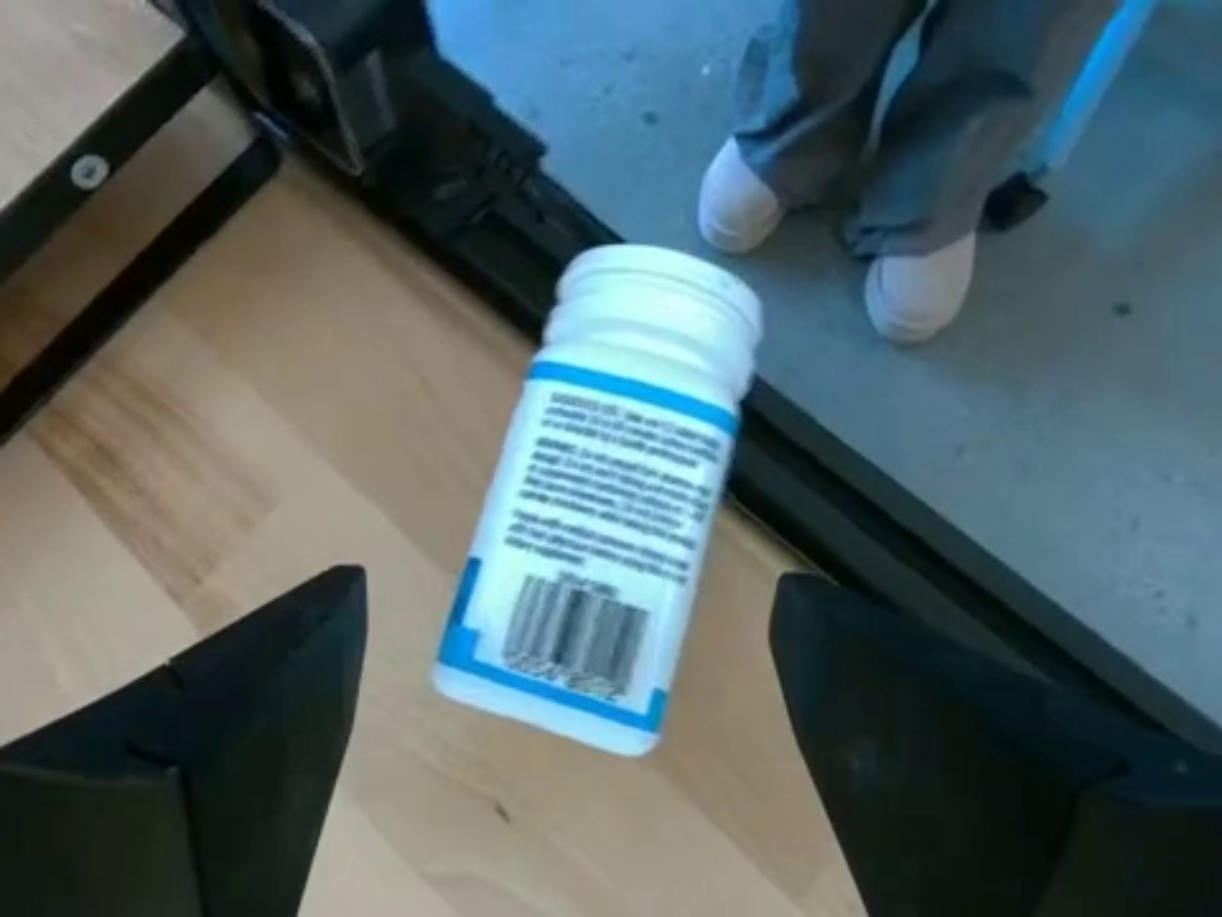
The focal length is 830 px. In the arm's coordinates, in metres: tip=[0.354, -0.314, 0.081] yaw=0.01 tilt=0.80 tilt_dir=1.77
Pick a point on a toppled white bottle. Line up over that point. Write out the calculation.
Toppled white bottle: at (607, 500)
Spot straight below the gripper: (593, 649)
Error right in the image ≈ 0.004 m
Error up in the image ≈ 0.024 m
Image right, in the arm's axes = (cos(yaw), sin(yaw)) = (cos(0.01), sin(0.01)) = (1.000, 0.010)
Image up, in the arm's axes = (-sin(yaw), cos(yaw)) = (-0.010, 1.000)
Move = error right × image right + error up × image up = 0.004 × (1.000, 0.010) + 0.024 × (-0.010, 1.000) = (0.004, 0.024) m
Goal = tip + move = (0.354, -0.314) + (0.004, 0.024) = (0.358, -0.290) m
Length of the move = √(0.004² + 0.024²) = 0.024 m
Already lined up (within 0.02 m)? 0.024 ≥ 0.02, so no
